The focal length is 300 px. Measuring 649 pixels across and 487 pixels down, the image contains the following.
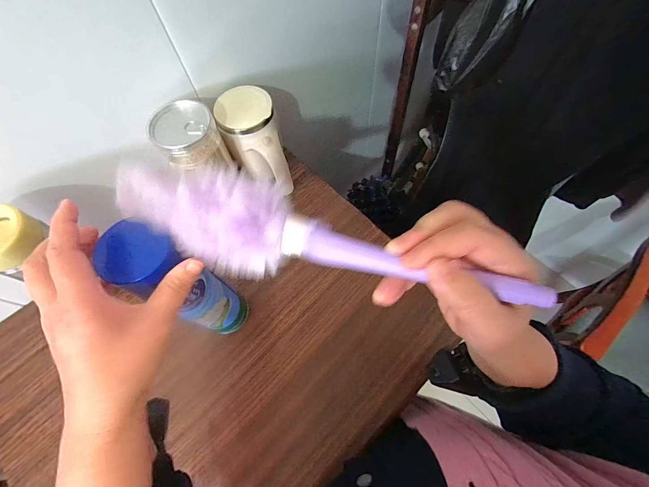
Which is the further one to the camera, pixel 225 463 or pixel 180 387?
pixel 180 387

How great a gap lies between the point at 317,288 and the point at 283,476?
24.1 cm

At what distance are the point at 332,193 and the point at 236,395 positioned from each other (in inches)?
13.97

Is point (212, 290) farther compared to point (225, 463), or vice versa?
point (225, 463)

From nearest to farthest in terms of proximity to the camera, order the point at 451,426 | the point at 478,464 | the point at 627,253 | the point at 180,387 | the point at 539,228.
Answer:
the point at 478,464
the point at 451,426
the point at 180,387
the point at 627,253
the point at 539,228

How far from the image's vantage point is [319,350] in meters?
0.43

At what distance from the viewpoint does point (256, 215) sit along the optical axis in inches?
8.83

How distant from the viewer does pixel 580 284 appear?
1.48 meters

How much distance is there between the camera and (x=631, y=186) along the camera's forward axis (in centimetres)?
58.9

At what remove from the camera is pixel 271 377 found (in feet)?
1.38

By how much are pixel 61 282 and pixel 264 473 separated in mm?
325

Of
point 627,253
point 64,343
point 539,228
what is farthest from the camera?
point 539,228

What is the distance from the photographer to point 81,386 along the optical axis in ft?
0.66

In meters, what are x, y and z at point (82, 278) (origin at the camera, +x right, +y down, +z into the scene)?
(-0.167, 0.024, 0.210)

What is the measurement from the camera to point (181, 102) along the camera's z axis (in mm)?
406

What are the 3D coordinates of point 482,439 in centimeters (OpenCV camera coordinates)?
(14.1, 17.4, 27.0)

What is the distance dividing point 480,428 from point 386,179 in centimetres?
56.3

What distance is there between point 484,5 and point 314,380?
18.22 inches

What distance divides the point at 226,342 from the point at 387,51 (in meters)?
0.69

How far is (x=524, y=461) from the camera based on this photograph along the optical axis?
0.24 metres

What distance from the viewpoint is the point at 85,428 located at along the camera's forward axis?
20.0cm

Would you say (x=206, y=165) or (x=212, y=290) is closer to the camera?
(x=212, y=290)

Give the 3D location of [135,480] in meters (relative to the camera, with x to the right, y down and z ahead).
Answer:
(-0.129, 0.162, 0.208)
